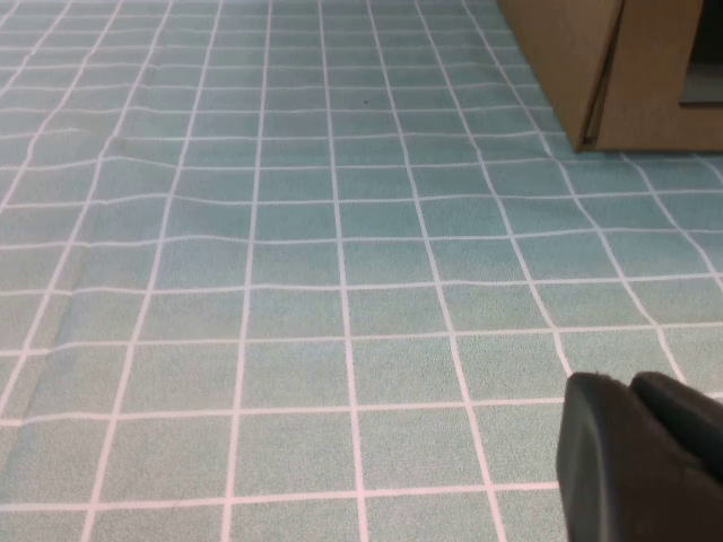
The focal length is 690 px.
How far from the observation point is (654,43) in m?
0.41

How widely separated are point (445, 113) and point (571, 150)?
9.5cm

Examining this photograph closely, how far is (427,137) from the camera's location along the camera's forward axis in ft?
1.57

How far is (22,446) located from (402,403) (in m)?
0.15

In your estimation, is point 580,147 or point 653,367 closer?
point 653,367

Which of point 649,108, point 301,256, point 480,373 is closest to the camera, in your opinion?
point 480,373

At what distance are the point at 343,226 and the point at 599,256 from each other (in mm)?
141

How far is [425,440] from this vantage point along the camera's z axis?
27.9cm

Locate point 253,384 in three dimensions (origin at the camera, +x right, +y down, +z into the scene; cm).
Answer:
(-4.5, 4.7, 30.1)

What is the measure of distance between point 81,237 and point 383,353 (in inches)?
7.30

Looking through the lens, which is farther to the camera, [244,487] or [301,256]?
[301,256]

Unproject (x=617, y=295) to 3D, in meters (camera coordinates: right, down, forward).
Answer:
(0.132, 0.009, 0.351)

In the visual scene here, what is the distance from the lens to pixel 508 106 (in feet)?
1.70

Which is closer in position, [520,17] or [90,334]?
[90,334]

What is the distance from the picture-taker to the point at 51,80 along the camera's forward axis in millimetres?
539

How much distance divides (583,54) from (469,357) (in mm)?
255

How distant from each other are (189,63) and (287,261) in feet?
0.92

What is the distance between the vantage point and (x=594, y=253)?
14.86 inches

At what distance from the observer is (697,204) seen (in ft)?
1.37

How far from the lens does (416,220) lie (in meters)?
0.40

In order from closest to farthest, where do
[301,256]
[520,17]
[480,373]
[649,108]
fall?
1. [480,373]
2. [301,256]
3. [649,108]
4. [520,17]

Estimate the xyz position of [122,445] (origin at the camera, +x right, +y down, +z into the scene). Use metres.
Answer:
(-0.093, 0.067, 0.275)

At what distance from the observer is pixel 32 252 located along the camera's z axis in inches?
14.60
